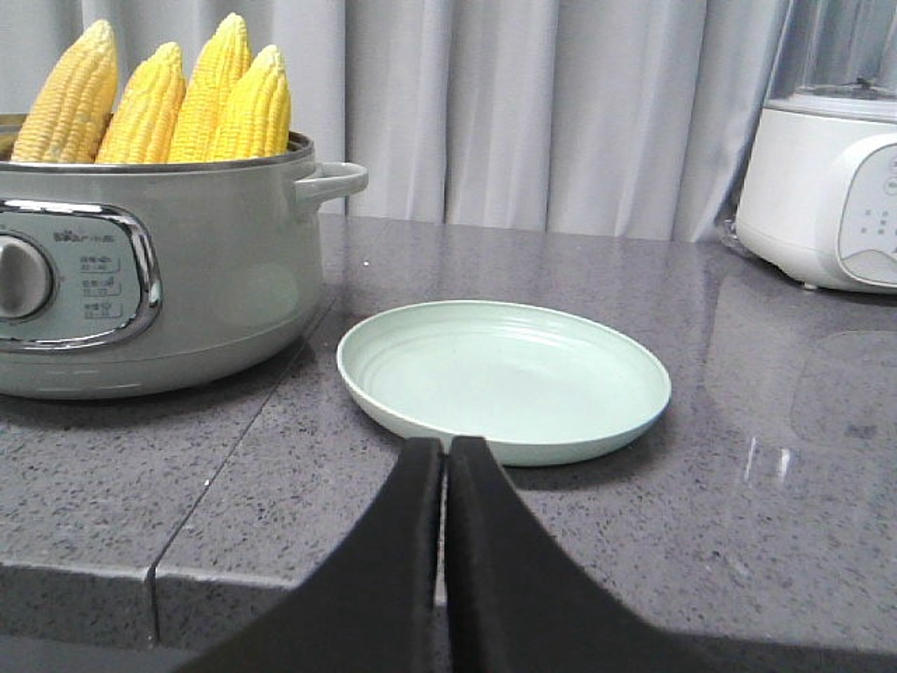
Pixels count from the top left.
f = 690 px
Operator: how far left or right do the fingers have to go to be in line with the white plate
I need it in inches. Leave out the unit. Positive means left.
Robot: -2.6
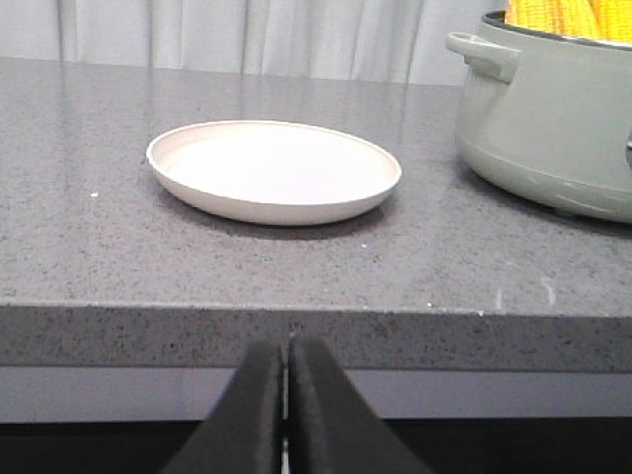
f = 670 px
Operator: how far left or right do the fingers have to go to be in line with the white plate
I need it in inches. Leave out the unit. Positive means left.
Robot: 0.6
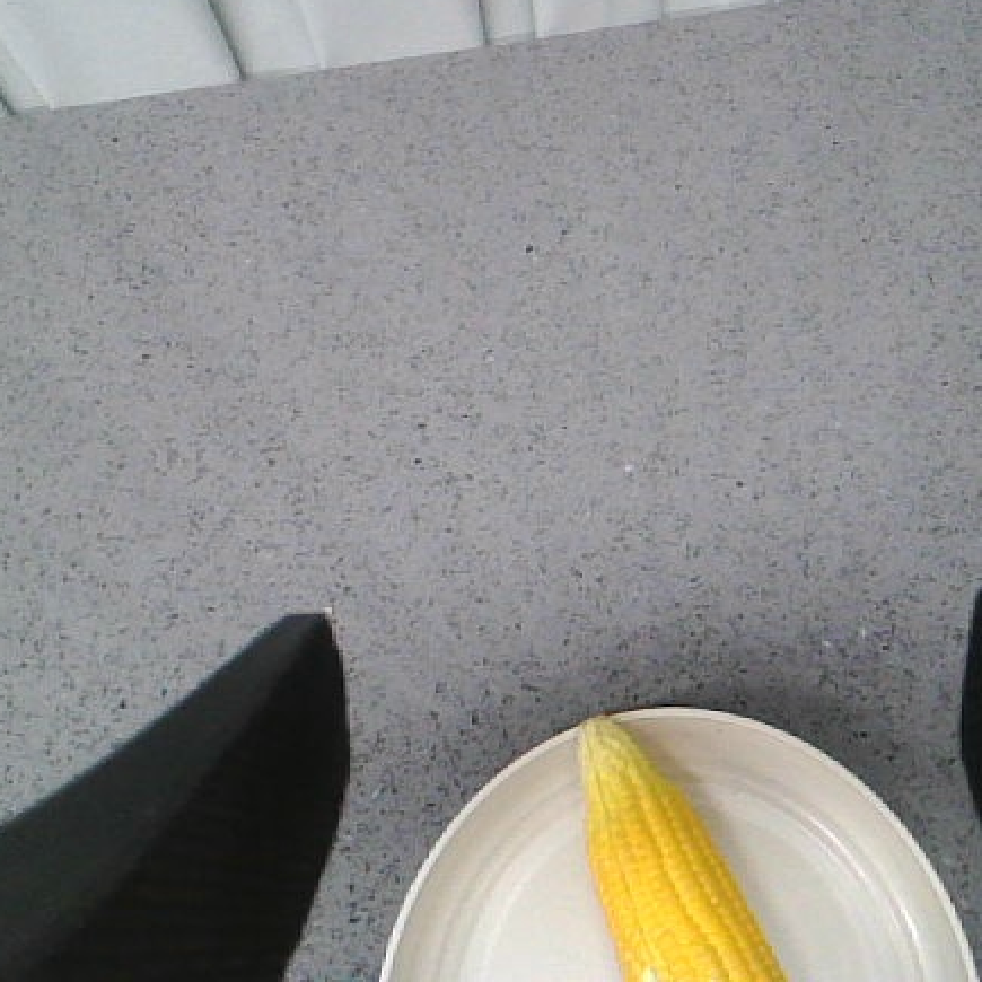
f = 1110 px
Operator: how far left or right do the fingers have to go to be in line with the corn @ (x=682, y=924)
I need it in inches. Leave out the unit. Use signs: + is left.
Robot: -0.5
